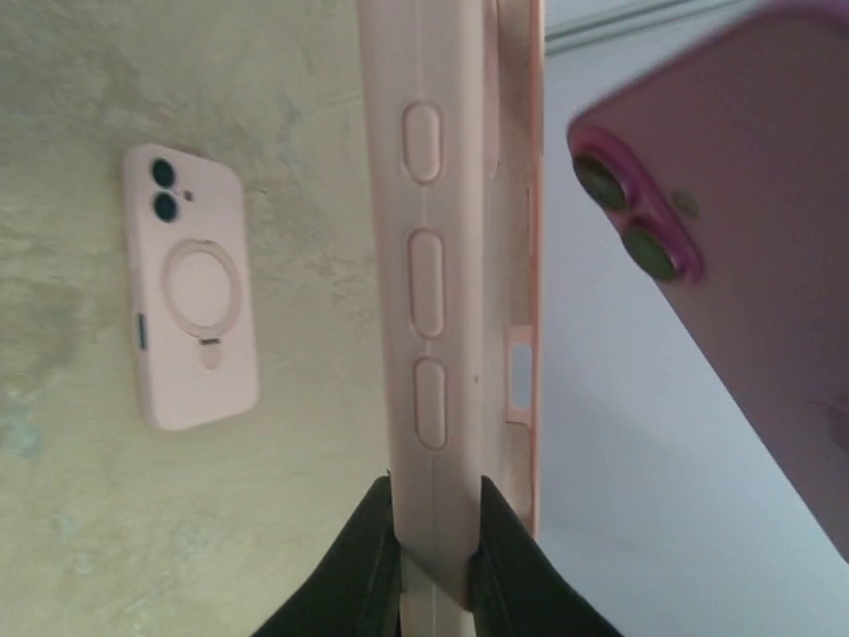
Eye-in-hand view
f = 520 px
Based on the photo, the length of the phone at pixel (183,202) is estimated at 0.15 m.
